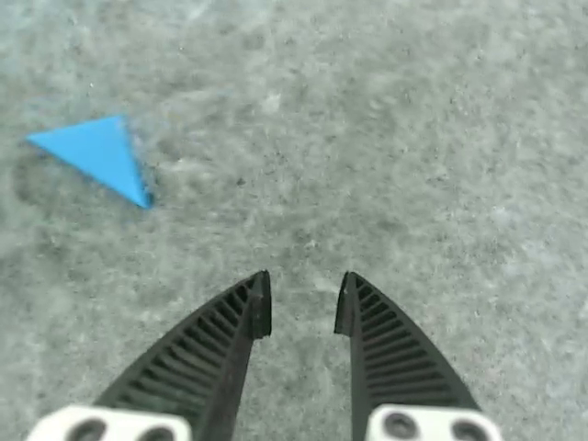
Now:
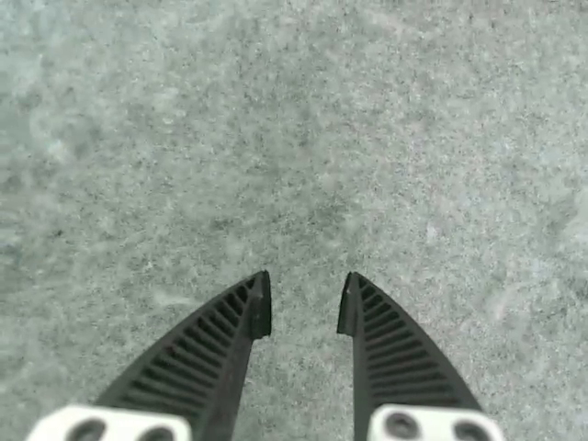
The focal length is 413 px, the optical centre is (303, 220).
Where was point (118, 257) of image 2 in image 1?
[286, 225]
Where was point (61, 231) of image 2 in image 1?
[243, 182]
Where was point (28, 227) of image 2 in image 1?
[216, 167]
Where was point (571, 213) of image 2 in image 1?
out of view
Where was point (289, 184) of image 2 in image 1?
[465, 207]
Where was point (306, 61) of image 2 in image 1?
[521, 84]
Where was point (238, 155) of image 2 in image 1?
[425, 161]
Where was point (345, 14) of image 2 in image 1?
[575, 48]
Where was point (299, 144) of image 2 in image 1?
[488, 169]
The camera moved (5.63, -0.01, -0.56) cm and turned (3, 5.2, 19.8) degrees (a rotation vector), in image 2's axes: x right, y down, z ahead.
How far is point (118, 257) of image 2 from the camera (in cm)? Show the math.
Match in image 1: (286, 225)
Lens distortion: small
With the camera's turn undone = (286, 225) rotated by (-3, -5.2, -19.8) degrees = (255, 258)
Disparity in x = 255 − 118 = 137 px
Pixels from centre = 255 − 303 = -48 px
Depth = (focal length × move right − pixels from centre × move ahead) / disparity = (413 × 5.63 − (-48) × (-0.56)) / 137 = (2325.19 − 26.88) / 137 = 2298.31 / 137 = 16.8 cm
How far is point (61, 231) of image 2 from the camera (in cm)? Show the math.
Match in image 1: (243, 182)
Lens distortion: small
With the camera's turn undone = (243, 182) rotated by (-3, -5.2, -19.8) degrees = (199, 232)
Disparity in x = 199 − 61 = 138 px
Pixels from centre = 199 − 303 = -104 px
Depth = (focal length × move right − pixels from centre × move ahead) / disparity = (413 × 5.63 − (-104) × (-0.56)) / 138 = (2325.19 − 58.24) / 138 = 2266.95 / 138 = 16.4 cm
